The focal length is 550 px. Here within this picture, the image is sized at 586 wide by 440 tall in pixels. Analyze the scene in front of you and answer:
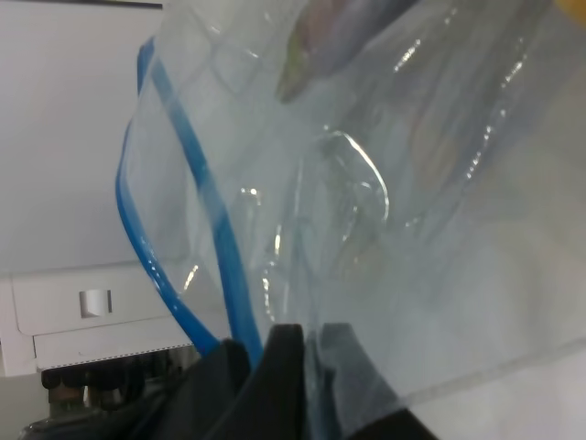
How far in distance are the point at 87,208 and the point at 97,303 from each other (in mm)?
613

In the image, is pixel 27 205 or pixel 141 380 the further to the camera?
pixel 141 380

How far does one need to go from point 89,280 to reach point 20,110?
0.674 meters

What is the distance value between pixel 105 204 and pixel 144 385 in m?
5.513

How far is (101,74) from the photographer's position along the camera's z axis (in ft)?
2.666

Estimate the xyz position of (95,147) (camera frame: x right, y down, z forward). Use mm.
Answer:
(-297, -116, 846)

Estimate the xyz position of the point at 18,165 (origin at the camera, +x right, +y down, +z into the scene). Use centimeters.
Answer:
(-40.5, -8.6, 82.9)

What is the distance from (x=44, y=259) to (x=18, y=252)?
0.039 m

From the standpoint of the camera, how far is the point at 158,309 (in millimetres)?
1476

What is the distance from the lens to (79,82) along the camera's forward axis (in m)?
0.809

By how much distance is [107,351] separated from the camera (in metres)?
1.474

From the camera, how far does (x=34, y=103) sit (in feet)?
2.638

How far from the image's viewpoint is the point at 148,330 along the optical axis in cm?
148.9

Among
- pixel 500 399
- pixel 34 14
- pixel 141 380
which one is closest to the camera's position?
pixel 500 399

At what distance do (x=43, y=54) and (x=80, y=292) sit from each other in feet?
2.494

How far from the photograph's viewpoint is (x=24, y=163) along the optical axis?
831 millimetres

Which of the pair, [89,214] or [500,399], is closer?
[500,399]

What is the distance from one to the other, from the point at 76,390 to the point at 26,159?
5527 mm

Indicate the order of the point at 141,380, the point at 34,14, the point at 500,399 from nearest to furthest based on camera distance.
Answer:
the point at 500,399 < the point at 34,14 < the point at 141,380

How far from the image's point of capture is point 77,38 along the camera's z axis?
789mm

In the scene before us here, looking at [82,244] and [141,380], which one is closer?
[82,244]

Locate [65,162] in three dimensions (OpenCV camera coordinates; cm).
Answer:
(-34.2, -9.2, 84.5)

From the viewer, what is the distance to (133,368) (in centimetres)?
592.4
